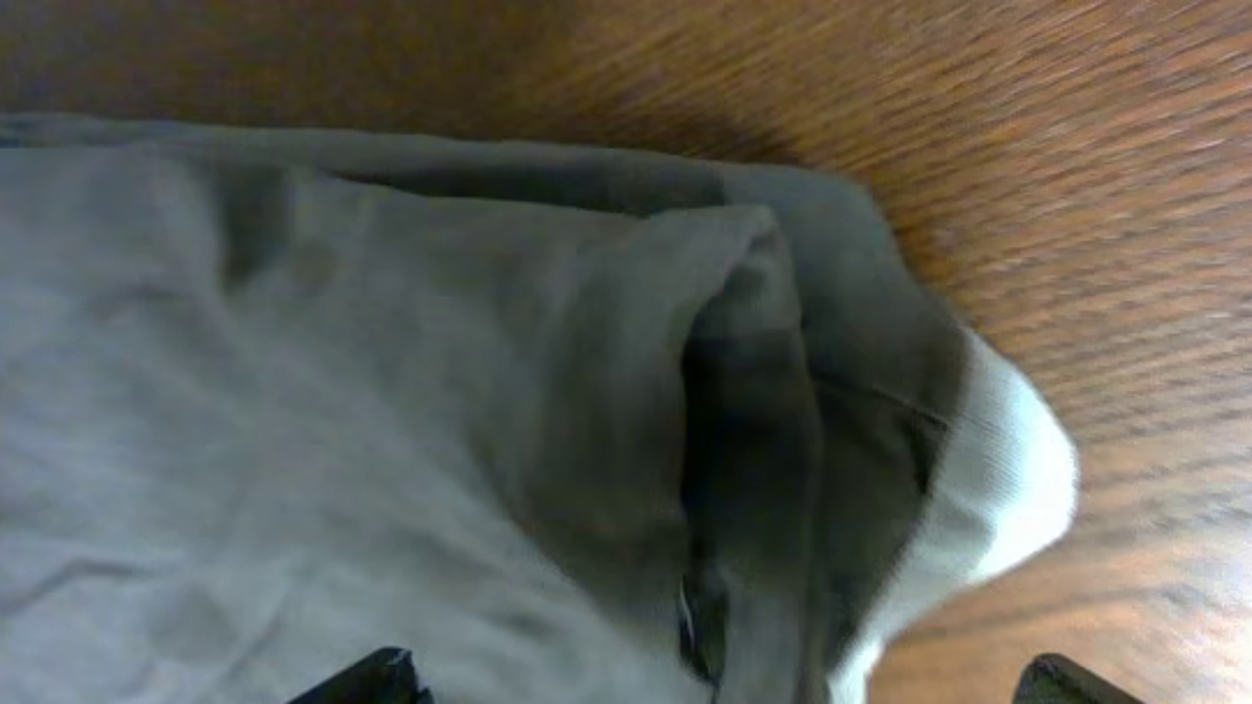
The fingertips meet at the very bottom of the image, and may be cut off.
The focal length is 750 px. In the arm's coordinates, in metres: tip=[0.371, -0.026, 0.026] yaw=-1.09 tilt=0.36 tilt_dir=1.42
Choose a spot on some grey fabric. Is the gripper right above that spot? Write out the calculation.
Grey fabric: pixel (429, 390)
Going straight down, the gripper lands at: (774, 582)
Offset right in the image: about -0.068 m
Offset up in the image: about 0.028 m
Image right, in the arm's axes = (cos(yaw), sin(yaw)) = (cos(-1.09), sin(-1.09)) = (0.462, -0.887)
Image up, in the arm's axes = (-sin(yaw), cos(yaw)) = (0.887, 0.462)
Move = offset right * image right + offset up * image up = -0.068 * (0.462, -0.887) + 0.028 * (0.887, 0.462) = (-0.007, 0.073) m
Goal = tip + move = (0.371, -0.026) + (-0.007, 0.073) = (0.364, 0.047) m
Distance to move = sqrt((-0.007)^2 + 0.073^2) = 0.073 m
Lined up (within 0.02 m)? 0.073 >= 0.02, so no
